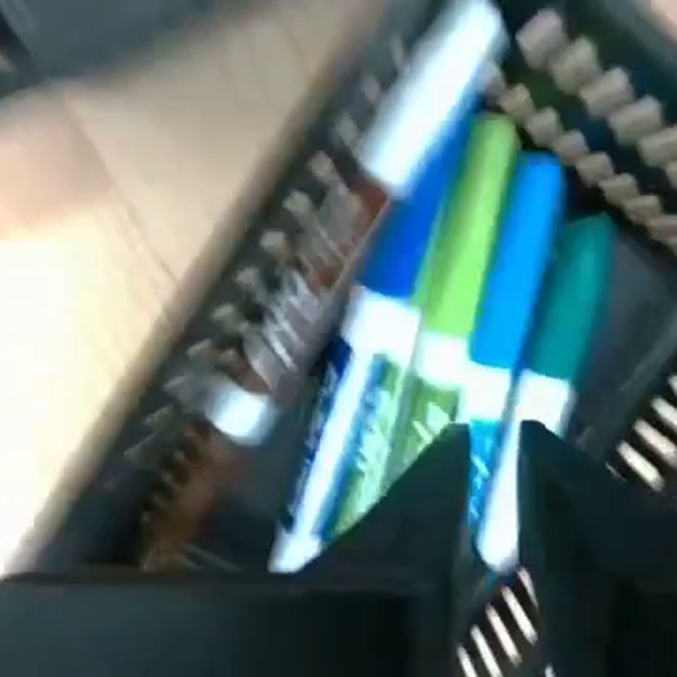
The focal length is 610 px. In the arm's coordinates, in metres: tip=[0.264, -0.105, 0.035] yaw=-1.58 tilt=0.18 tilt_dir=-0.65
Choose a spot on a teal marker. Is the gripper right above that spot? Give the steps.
Teal marker: at (568, 307)
Spot straight below the gripper: (467, 408)
Offset right in the image: about 0.023 m
Offset up in the image: about 0.020 m
Image right, in the arm's axes = (cos(yaw), sin(yaw)) = (cos(-1.58), sin(-1.58)) = (-0.009, -1.000)
Image up, in the arm's axes = (-sin(yaw), cos(yaw)) = (1.000, -0.009)
Move = offset right * image right + offset up * image up = 0.023 * (-0.009, -1.000) + 0.020 * (1.000, -0.009) = (0.020, -0.023) m
New position = tip + move = (0.264, -0.105) + (0.020, -0.023) = (0.284, -0.128) m
Length of the move = sqrt(0.020^2 + (-0.023)^2) = 0.030 m
Lined up (within 0.02 m)? 0.030 >= 0.02, so no
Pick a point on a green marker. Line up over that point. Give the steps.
Green marker: at (414, 412)
Spot straight below the gripper: (467, 408)
Offset right in the image: about -0.011 m
Offset up in the image: about -0.001 m
Image right, in the arm's axes = (cos(yaw), sin(yaw)) = (cos(-1.58), sin(-1.58)) = (-0.009, -1.000)
Image up, in the arm's axes = (-sin(yaw), cos(yaw)) = (1.000, -0.009)
Move = offset right * image right + offset up * image up = -0.011 * (-0.009, -1.000) + (-0.001) * (1.000, -0.009) = (-0.001, 0.011) m
New position = tip + move = (0.264, -0.105) + (-0.001, 0.011) = (0.263, -0.094) m
Length of the move = sqrt((-0.001)^2 + 0.011^2) = 0.011 m
Already lined up (within 0.02 m)? 0.011 < 0.02, so yes
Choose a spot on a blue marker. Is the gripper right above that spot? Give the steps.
Blue marker: at (531, 217)
Spot straight below the gripper: (467, 408)
Offset right in the image: about 0.014 m
Offset up in the image: about 0.039 m
Image right, in the arm's axes = (cos(yaw), sin(yaw)) = (cos(-1.58), sin(-1.58)) = (-0.009, -1.000)
Image up, in the arm's axes = (-sin(yaw), cos(yaw)) = (1.000, -0.009)
Move = offset right * image right + offset up * image up = 0.014 * (-0.009, -1.000) + 0.039 * (1.000, -0.009) = (0.039, -0.014) m
New position = tip + move = (0.264, -0.105) + (0.039, -0.014) = (0.303, -0.119) m
Length of the move = sqrt(0.039^2 + (-0.014)^2) = 0.041 m
Lined up (within 0.02 m)? 0.041 >= 0.02, so no
